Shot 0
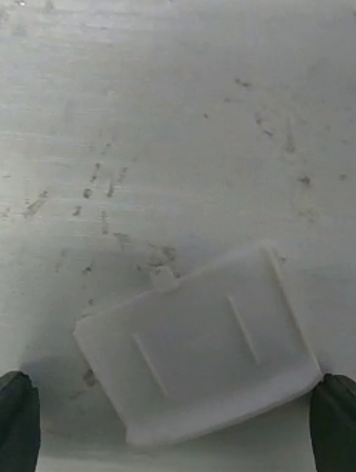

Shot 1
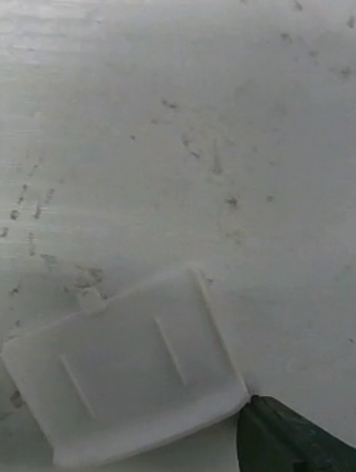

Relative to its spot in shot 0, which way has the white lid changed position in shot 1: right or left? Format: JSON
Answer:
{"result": "left"}
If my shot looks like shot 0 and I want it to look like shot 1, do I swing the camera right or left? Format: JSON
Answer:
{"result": "right"}
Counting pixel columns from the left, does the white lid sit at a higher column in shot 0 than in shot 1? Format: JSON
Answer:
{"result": "yes"}
